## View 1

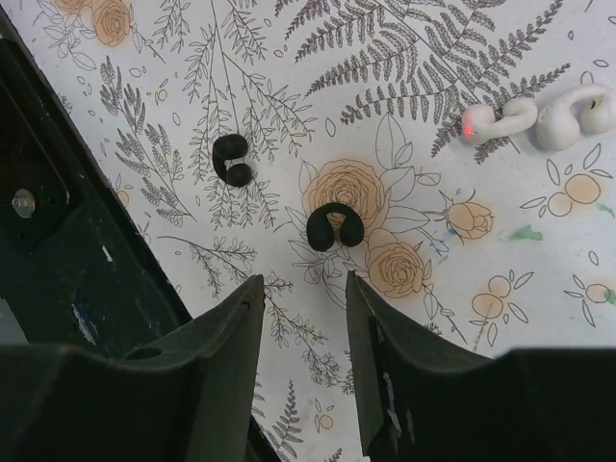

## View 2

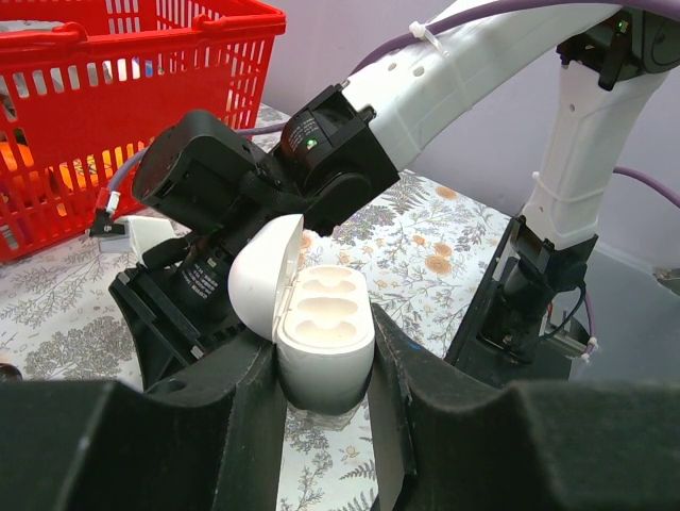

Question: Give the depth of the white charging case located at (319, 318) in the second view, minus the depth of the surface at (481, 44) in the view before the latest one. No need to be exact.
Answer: -2 in

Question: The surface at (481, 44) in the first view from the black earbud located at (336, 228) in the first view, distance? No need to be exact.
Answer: 4 in

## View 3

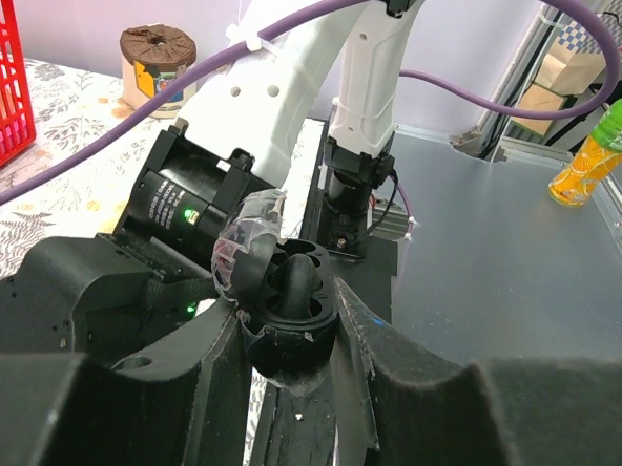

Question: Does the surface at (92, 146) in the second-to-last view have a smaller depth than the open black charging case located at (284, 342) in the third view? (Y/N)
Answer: N

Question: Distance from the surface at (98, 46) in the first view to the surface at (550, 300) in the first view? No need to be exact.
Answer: 11 in

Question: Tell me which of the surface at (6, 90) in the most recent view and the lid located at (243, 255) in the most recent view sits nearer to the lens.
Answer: the lid located at (243, 255) in the most recent view

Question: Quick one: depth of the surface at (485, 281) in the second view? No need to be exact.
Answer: 24 in

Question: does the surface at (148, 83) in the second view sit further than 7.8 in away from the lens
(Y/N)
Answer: Y

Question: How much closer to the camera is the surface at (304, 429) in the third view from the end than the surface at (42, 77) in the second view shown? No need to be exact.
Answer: 7 in

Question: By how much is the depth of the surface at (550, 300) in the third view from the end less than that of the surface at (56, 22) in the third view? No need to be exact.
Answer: 24 in

